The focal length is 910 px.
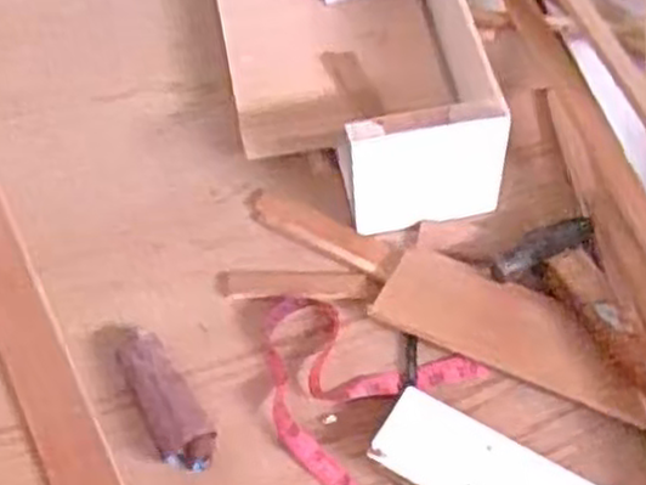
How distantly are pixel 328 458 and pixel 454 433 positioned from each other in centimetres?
9.4

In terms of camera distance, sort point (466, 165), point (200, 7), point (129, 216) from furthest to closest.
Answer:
point (200, 7), point (129, 216), point (466, 165)

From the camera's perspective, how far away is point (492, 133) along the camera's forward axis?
692 mm

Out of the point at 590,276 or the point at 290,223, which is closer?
the point at 590,276

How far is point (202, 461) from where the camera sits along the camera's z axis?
2.112 ft

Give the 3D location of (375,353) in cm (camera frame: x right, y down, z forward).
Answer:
(4.1, 8.5, 69.3)

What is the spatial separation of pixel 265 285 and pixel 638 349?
11.68 inches

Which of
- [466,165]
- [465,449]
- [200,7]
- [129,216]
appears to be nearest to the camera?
[465,449]

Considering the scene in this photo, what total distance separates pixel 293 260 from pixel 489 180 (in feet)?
0.566

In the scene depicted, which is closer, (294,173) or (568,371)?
(568,371)

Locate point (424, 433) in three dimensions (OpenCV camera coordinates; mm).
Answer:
(72, 136, 635)

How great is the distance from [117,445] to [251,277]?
167mm

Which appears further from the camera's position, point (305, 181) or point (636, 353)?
point (305, 181)

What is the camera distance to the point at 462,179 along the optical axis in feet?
2.391

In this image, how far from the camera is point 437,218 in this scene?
761 millimetres

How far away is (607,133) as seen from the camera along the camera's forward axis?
31.88 inches

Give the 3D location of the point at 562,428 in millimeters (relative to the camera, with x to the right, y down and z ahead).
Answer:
(178, 138, 652)

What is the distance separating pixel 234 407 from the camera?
680 millimetres

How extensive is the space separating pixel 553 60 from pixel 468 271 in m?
0.246

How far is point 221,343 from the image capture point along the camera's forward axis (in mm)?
718

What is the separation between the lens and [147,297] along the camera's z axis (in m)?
0.753

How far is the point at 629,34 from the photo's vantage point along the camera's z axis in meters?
0.796

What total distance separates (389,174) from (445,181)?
0.049 metres
